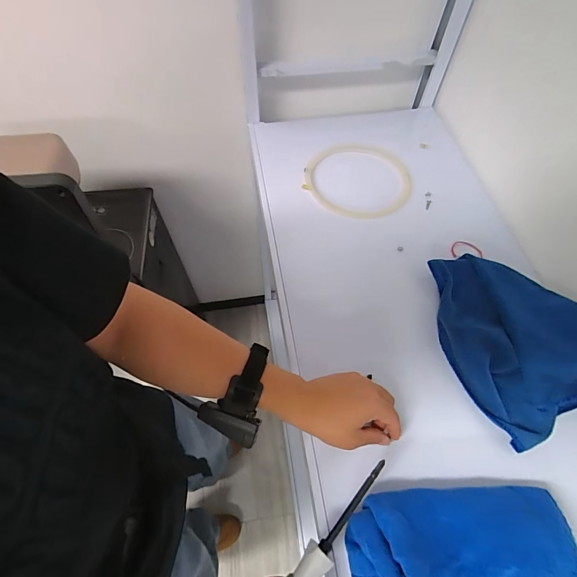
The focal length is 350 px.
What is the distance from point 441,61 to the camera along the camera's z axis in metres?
0.68

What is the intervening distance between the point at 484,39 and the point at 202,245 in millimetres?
876

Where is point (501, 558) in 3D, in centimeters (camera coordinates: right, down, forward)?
(19.4, 24.6, 31.6)

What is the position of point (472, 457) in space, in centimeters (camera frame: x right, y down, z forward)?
(21.3, 19.6, 40.1)

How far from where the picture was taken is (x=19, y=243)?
225 mm

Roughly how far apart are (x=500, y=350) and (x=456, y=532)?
0.21m

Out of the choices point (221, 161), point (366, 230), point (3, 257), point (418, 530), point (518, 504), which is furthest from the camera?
point (221, 161)

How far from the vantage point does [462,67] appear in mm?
679

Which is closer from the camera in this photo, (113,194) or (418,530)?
(418,530)

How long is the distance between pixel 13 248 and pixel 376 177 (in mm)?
550

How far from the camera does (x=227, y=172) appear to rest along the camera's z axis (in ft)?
2.86

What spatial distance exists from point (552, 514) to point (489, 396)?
0.12 meters

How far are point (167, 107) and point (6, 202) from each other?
23.10 inches

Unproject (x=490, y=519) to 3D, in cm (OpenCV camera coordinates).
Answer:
(19.9, 22.8, 34.1)

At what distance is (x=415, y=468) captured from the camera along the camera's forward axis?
39.7 centimetres

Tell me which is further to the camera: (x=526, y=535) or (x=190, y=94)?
(x=190, y=94)

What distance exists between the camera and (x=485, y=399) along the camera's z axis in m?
0.43

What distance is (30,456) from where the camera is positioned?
20.4 cm

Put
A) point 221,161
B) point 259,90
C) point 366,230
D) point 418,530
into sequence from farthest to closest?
point 221,161 → point 259,90 → point 366,230 → point 418,530

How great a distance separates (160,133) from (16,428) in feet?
2.37

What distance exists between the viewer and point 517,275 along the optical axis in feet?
1.64

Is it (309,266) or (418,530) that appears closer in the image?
(418,530)

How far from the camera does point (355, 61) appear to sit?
0.64 metres
